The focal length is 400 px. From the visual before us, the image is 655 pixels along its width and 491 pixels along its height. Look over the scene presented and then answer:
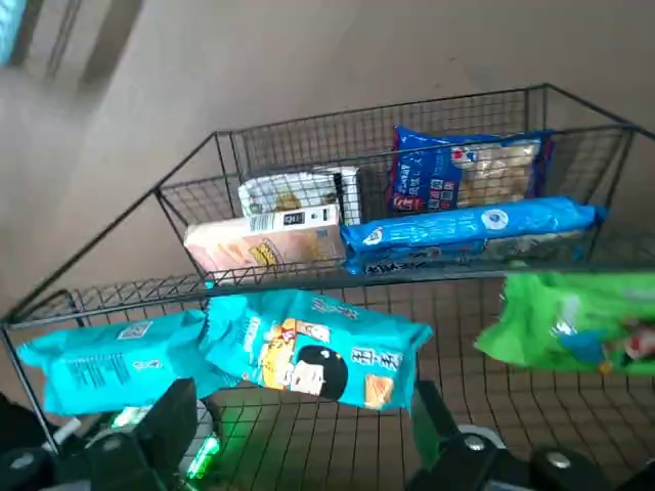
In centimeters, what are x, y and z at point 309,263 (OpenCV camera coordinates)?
(-2.0, 1.7, 41.7)

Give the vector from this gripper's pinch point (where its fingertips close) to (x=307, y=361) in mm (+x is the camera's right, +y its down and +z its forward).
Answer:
(-2, 4, 48)

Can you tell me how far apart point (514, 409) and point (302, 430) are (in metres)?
0.353

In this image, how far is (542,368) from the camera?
193 millimetres

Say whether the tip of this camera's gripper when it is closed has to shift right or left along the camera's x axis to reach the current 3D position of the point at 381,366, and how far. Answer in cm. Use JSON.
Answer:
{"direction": "right", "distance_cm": 3.5}

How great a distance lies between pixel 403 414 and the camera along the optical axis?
65.6cm

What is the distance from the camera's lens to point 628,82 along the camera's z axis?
0.472 m

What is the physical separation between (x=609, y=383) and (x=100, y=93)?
86.8 centimetres

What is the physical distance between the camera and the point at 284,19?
0.506 metres

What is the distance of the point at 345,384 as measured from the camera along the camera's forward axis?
20.5 centimetres

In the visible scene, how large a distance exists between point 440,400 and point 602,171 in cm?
51.6

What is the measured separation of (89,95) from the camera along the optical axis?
1.871 feet

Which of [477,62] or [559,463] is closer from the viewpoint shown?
[559,463]

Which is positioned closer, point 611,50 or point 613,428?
point 611,50

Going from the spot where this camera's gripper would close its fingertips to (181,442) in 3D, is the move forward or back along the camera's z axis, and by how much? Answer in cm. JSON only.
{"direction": "back", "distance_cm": 3.0}

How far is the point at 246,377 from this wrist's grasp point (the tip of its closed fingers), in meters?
0.069

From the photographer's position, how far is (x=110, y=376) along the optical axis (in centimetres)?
22.3

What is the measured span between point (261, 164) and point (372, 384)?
1.391ft

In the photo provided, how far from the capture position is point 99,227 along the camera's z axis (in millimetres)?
635

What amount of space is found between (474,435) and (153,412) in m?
0.088

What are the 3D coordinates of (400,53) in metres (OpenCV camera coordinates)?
(0.091, -0.245, 0.499)

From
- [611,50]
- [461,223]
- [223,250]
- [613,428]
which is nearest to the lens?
[461,223]

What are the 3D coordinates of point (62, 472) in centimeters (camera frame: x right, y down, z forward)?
(-6.4, 5.4, 9.5)

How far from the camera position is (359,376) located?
0.669 ft

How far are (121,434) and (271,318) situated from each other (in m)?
0.106

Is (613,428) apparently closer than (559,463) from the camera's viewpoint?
No

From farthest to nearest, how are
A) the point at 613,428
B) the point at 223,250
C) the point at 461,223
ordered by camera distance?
the point at 613,428
the point at 223,250
the point at 461,223
